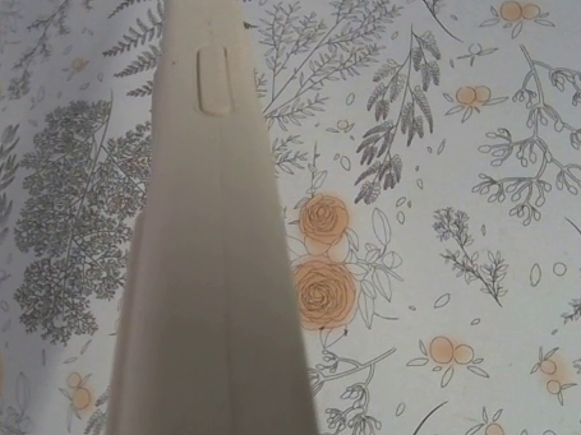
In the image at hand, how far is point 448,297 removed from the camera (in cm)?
29.2

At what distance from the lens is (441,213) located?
0.304 m

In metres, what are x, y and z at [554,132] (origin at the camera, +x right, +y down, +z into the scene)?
(0.135, -0.044, 0.312)

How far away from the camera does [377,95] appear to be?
0.327 m

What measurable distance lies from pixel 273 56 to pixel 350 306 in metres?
0.156

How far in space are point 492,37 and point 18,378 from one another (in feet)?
1.088

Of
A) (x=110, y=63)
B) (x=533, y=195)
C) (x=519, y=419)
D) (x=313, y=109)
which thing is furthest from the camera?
(x=110, y=63)

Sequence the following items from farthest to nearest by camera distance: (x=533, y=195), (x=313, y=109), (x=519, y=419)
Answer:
(x=313, y=109) > (x=533, y=195) > (x=519, y=419)

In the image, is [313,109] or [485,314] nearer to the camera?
[485,314]

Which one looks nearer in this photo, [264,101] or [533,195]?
[533,195]

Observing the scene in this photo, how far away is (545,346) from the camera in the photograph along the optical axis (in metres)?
0.282

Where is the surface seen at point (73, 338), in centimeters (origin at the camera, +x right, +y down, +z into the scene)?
(-12.4, 7.0, 30.1)

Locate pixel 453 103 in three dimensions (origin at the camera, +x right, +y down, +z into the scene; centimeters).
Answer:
(8.8, -6.2, 32.1)

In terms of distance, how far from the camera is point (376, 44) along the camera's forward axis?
336mm

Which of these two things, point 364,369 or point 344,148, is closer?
point 364,369

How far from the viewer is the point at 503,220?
11.85 inches

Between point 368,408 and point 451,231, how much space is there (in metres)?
0.100

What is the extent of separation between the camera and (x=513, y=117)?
0.316m

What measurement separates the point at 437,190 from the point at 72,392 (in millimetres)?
227

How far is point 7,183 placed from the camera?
0.333 meters

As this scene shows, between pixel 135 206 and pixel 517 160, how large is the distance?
0.210m

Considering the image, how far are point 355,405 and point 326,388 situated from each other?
1.6cm

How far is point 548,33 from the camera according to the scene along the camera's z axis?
1.074 feet
